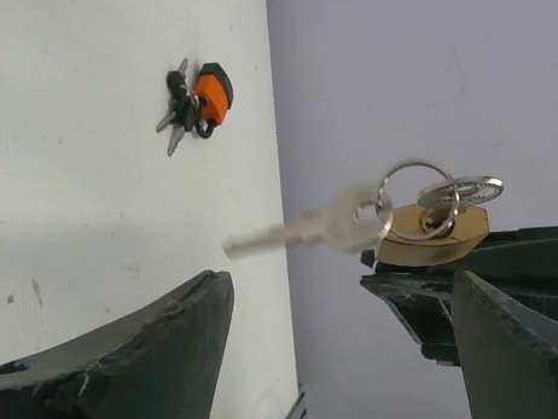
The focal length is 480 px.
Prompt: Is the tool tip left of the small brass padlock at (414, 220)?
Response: Yes.

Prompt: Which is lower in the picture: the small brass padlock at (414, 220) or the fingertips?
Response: The fingertips.

